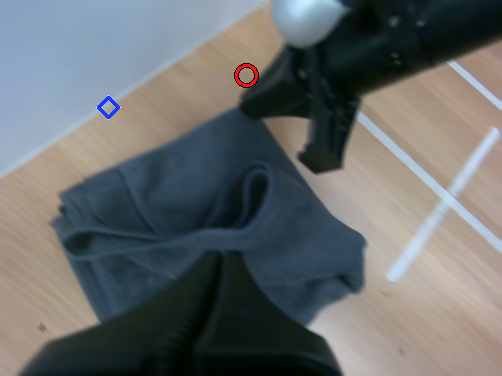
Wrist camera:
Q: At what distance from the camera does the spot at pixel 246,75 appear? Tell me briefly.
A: 30.7 centimetres from the camera.
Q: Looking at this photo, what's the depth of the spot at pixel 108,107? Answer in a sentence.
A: I'd estimate 26.7 centimetres.
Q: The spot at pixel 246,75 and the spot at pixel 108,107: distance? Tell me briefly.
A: Close to 13.3 centimetres.
